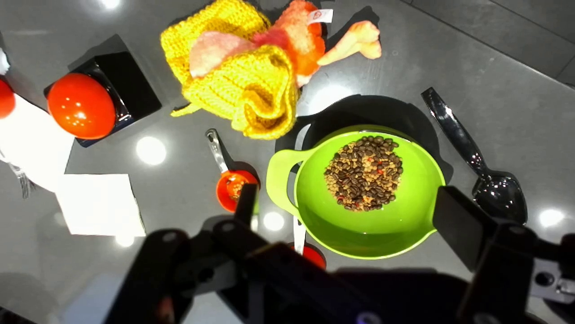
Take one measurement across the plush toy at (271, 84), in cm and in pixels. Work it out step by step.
Real size ≈ 13.1 cm
Edge pixels: (271, 25), (271, 139)
Apparent size = 139 − 25 = 114 px
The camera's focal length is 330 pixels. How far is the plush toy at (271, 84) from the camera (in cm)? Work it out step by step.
Depth = focal length × real size ÷ apparent size = 330 × 13.1 ÷ 114 = 37.9 cm
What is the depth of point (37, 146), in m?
0.583
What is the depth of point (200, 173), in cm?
54.8
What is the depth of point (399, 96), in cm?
44.6
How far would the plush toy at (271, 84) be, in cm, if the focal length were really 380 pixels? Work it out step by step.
Depth = focal length × real size ÷ apparent size = 380 × 13.1 ÷ 114 = 43.7 cm
